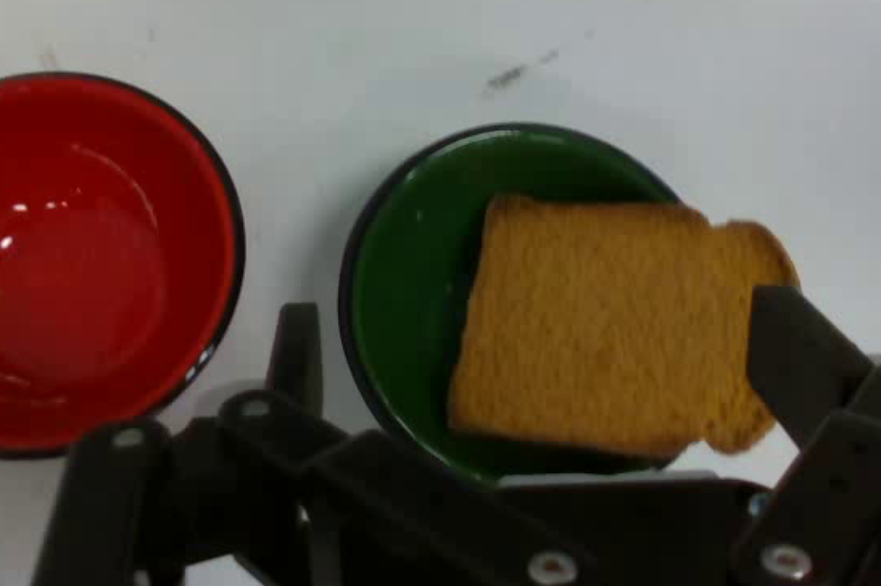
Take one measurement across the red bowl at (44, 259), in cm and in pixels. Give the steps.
Real span ≈ 15.0 cm
Opposite edges: (46, 74), (46, 456)
Span in the image = 456 - 74 = 382 px
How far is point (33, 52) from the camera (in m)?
0.470
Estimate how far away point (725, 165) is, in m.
0.472
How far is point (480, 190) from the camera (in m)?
0.418
